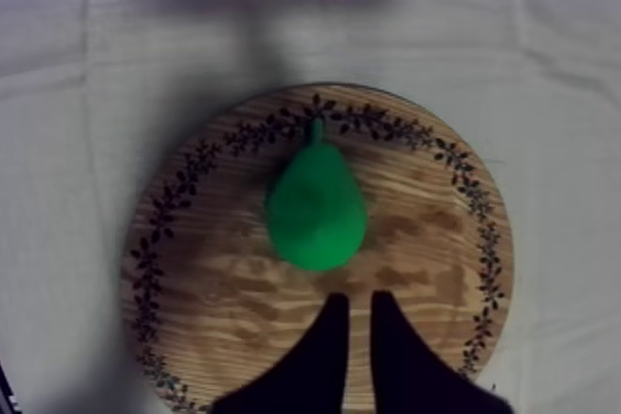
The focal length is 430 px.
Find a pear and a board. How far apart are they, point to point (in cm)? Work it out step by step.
Pear: pixel (315, 209), depth ≈ 23.6 cm
Board: pixel (429, 248), depth ≈ 32.5 cm
Gap in the image plane ≈ 8.0 cm
Depth gap = 32.5 - 23.6 = 8.9 cm
Straight-line distance = sqrt(gap in the image plane^2 + depth gap^2) = sqrt(8.0^2 + 8.9^2) = 12.0 cm
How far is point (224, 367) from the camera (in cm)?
28.8
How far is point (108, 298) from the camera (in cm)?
25.5
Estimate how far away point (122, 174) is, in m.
0.246
